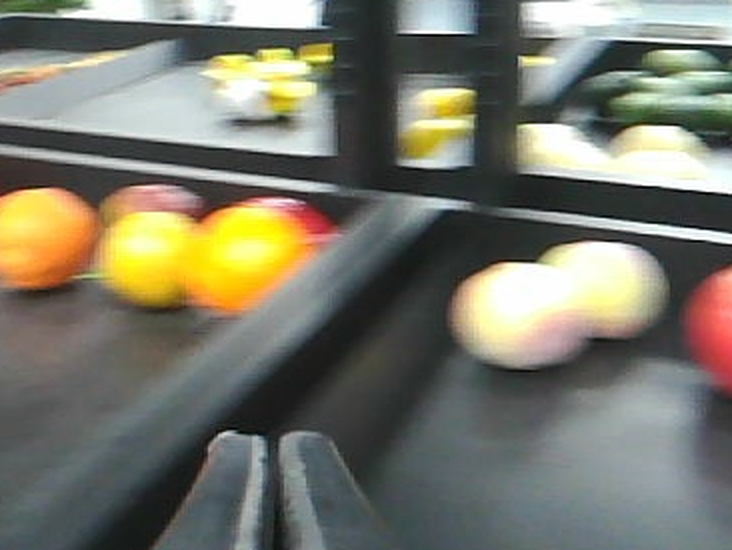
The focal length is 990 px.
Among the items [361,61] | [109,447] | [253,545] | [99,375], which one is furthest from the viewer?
[361,61]

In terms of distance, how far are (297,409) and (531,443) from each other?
0.496ft

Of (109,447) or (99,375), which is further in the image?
(99,375)

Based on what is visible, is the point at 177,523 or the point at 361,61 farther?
the point at 361,61

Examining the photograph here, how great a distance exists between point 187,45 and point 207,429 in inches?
56.56

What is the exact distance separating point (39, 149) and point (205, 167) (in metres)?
0.232

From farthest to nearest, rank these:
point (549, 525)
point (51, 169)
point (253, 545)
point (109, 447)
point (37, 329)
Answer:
point (51, 169)
point (37, 329)
point (549, 525)
point (109, 447)
point (253, 545)

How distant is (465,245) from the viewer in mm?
878

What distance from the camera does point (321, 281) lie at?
2.368 feet

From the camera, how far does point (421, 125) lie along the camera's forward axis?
1.180 m

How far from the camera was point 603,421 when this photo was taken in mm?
678

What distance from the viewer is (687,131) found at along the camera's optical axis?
1.254m

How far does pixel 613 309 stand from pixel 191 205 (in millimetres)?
397

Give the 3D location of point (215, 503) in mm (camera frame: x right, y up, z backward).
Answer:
(-15, -22, -97)

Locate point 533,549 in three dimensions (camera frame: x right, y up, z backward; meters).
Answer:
(0.089, -0.149, -0.553)

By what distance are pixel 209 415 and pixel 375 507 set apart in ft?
0.376

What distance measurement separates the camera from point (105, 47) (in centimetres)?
192.0

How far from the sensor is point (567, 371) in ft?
2.433

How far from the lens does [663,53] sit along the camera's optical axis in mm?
1490

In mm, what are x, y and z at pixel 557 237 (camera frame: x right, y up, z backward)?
(157, 32, -845)

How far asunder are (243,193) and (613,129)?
578 mm

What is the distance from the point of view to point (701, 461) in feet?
2.086
